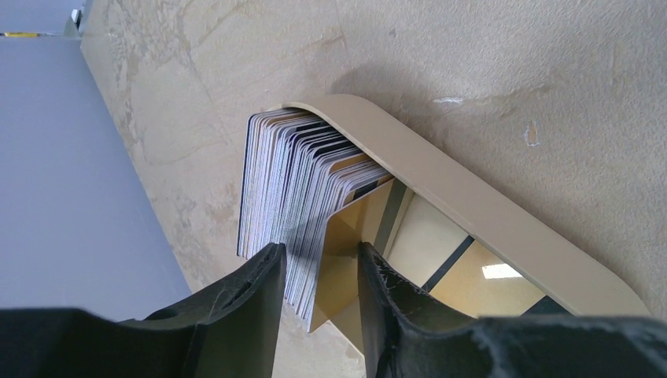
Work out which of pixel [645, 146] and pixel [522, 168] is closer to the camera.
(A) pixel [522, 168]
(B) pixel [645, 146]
(B) pixel [645, 146]
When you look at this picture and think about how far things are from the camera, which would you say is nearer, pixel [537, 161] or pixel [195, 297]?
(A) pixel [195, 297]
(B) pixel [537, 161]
(A) pixel [195, 297]
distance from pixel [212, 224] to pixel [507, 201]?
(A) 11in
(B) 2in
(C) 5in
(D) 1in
(A) 11in
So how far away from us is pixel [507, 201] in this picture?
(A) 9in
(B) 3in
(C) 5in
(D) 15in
(C) 5in
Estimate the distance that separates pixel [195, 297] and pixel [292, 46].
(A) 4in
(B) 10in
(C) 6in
(C) 6in
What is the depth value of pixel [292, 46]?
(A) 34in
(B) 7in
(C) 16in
(B) 7in
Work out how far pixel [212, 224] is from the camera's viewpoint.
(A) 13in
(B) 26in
(A) 13in
